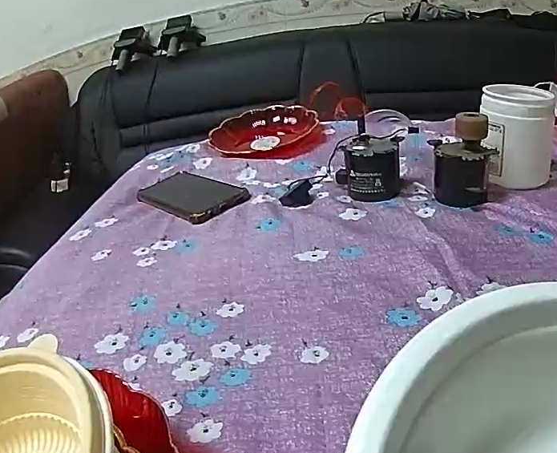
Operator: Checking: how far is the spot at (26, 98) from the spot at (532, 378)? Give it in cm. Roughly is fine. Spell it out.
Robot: One hundred eighty-five centimetres.
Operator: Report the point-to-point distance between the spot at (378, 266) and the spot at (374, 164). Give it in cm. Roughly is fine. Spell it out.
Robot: Fourteen centimetres.
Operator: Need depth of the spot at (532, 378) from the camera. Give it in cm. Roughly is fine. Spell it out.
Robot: Twelve centimetres.
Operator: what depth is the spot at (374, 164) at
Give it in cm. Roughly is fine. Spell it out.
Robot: Fifty centimetres.
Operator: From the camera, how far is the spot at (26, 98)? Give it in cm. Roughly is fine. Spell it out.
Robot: One hundred fifty-eight centimetres.
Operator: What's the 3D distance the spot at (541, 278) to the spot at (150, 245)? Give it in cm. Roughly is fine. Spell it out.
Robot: Thirty-seven centimetres.
